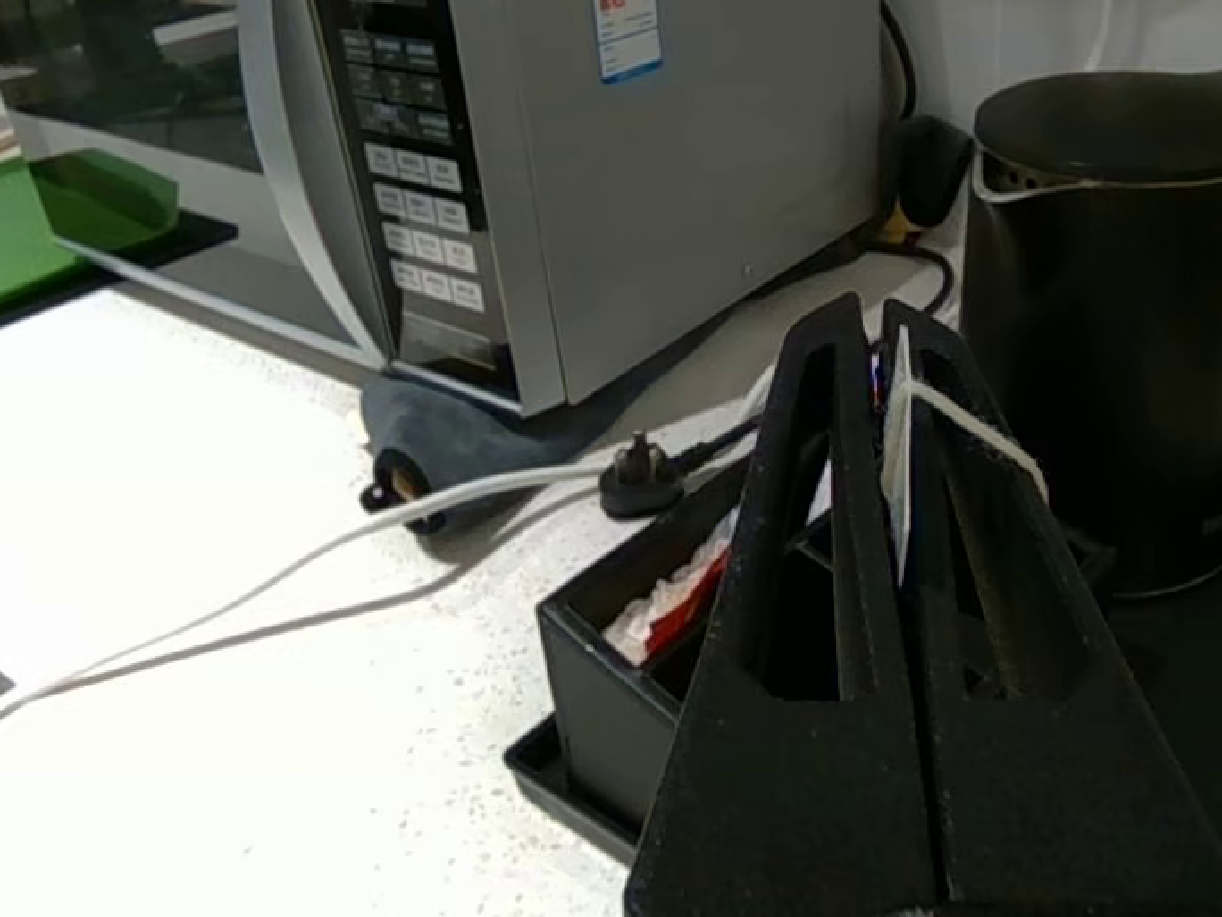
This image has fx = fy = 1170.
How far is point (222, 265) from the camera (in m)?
0.683
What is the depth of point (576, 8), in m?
0.516
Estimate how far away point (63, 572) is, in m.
0.535
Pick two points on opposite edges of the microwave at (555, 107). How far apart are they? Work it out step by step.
True size ≈ 56.3 cm
Edge pixels: (16, 134), (878, 91)
Apparent size = √((878 − 16)² + (134 − 91)²) = 863 px
